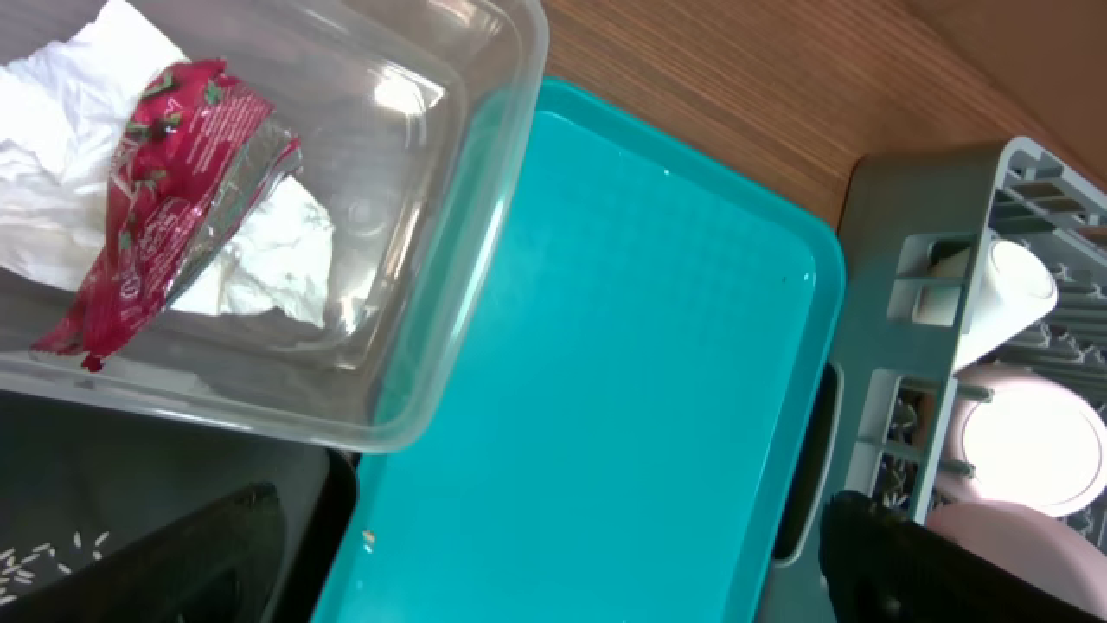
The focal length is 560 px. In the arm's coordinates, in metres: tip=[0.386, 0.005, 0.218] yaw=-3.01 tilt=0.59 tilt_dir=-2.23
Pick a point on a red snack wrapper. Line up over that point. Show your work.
Red snack wrapper: at (204, 154)
Where the gripper would land: (404, 380)
Offset right in the image: about -0.069 m
Offset up in the image: about 0.086 m
Image right, in the arm's axes = (cos(yaw), sin(yaw)) = (cos(-3.01), sin(-3.01)) = (-0.991, -0.131)
Image up, in the arm's axes = (-sin(yaw), cos(yaw)) = (0.131, -0.991)
Move = offset right * image right + offset up * image up = -0.069 * (-0.991, -0.131) + 0.086 * (0.131, -0.991) = (0.080, -0.076) m
New position = tip + move = (0.386, 0.005) + (0.080, -0.076) = (0.466, -0.071) m
Length of the move = sqrt(0.080^2 + (-0.076)^2) = 0.110 m
Lined up already (within 0.02 m)? 0.110 >= 0.02, so no
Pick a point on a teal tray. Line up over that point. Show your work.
Teal tray: at (578, 504)
Where the gripper would land: (404, 380)
Offset right in the image: about 0.124 m
Offset up in the image: about -0.102 m
Image right, in the arm's axes = (cos(yaw), sin(yaw)) = (cos(-3.01), sin(-3.01)) = (-0.991, -0.131)
Image up, in the arm's axes = (-sin(yaw), cos(yaw)) = (0.131, -0.991)
Move = offset right * image right + offset up * image up = 0.124 * (-0.991, -0.131) + (-0.102) * (0.131, -0.991) = (-0.136, 0.085) m
New position = tip + move = (0.386, 0.005) + (-0.136, 0.085) = (0.250, 0.090) m
Length of the move = sqrt((-0.136)^2 + 0.085^2) = 0.160 m
Lined up already (within 0.02 m)? 0.160 >= 0.02, so no
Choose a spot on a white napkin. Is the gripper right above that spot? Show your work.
White napkin: at (71, 87)
Where the gripper would land: (404, 380)
Offset right in the image: about -0.116 m
Offset up in the image: about 0.113 m
Image right, in the arm's axes = (cos(yaw), sin(yaw)) = (cos(-3.01), sin(-3.01)) = (-0.991, -0.131)
Image up, in the arm's axes = (-sin(yaw), cos(yaw)) = (0.131, -0.991)
Move = offset right * image right + offset up * image up = -0.116 * (-0.991, -0.131) + 0.113 * (0.131, -0.991) = (0.130, -0.097) m
New position = tip + move = (0.386, 0.005) + (0.130, -0.097) = (0.516, -0.092) m
Length of the move = sqrt(0.130^2 + (-0.097)^2) = 0.162 m
Lined up (within 0.02 m)? 0.162 >= 0.02, so no
